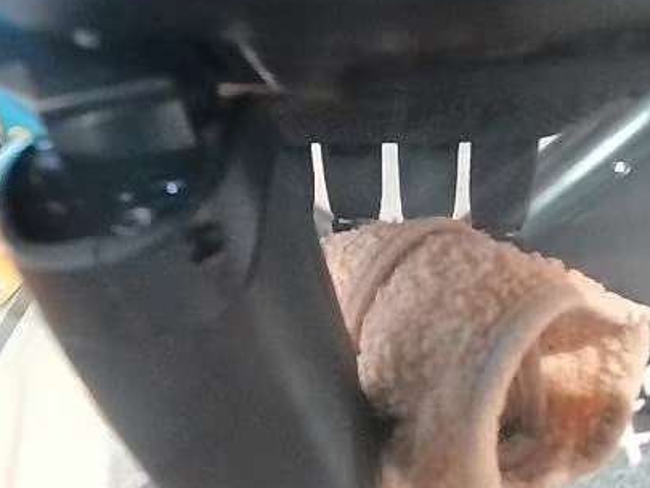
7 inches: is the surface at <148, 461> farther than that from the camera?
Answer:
no
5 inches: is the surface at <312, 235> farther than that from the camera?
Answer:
no
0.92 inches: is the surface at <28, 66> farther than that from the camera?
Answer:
yes
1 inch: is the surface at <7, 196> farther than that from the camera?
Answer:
yes
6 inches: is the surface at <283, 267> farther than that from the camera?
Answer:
no
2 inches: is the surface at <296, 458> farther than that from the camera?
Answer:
yes
